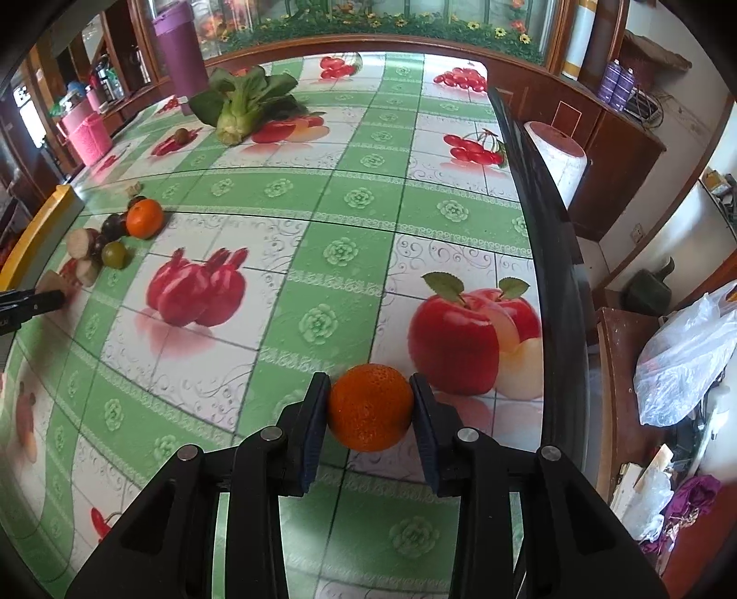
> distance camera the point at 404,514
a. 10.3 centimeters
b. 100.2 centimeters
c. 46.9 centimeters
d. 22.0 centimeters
a
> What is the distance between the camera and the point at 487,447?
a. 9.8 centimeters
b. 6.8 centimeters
b
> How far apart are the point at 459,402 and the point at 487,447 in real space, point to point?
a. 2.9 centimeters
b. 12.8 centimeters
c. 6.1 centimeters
c
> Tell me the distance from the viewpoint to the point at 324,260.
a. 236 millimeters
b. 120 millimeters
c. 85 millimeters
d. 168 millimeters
d
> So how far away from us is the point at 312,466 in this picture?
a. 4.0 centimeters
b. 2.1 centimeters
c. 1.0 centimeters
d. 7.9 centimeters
d
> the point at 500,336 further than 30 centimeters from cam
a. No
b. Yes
a
